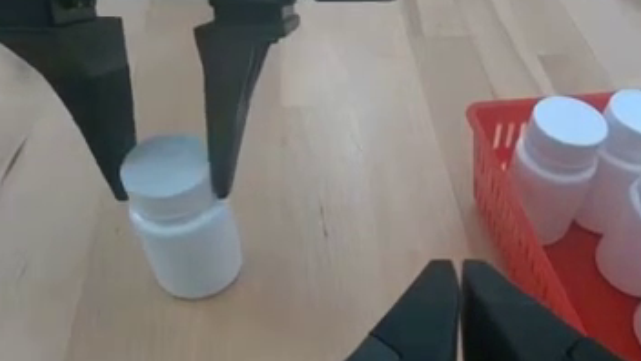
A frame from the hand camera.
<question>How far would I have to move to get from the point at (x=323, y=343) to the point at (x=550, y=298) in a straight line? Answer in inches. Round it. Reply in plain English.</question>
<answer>Roughly 4 inches.</answer>
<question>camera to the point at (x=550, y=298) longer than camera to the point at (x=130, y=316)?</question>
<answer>no</answer>
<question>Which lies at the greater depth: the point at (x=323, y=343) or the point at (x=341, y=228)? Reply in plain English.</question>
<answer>Looks like the point at (x=341, y=228).</answer>
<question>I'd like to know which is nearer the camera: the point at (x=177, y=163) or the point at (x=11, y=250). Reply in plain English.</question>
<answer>the point at (x=177, y=163)</answer>
